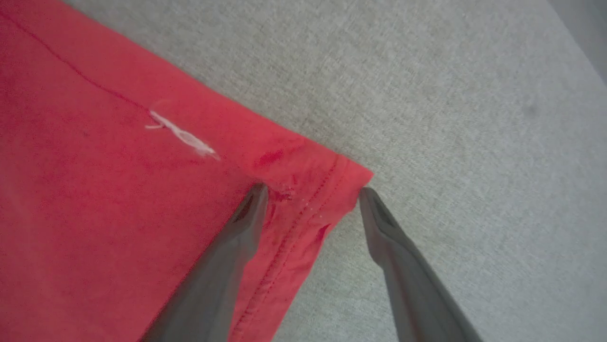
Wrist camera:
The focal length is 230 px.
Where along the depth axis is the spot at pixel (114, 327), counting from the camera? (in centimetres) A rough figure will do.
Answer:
9
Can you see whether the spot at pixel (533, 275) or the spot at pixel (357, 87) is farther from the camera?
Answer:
spot at pixel (533, 275)
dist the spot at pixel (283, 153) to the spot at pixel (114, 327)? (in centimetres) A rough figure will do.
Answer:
10
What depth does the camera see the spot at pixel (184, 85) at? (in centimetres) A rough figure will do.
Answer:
9
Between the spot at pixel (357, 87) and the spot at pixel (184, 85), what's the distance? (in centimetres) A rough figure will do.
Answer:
7
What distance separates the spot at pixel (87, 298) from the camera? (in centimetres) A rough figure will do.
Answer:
9
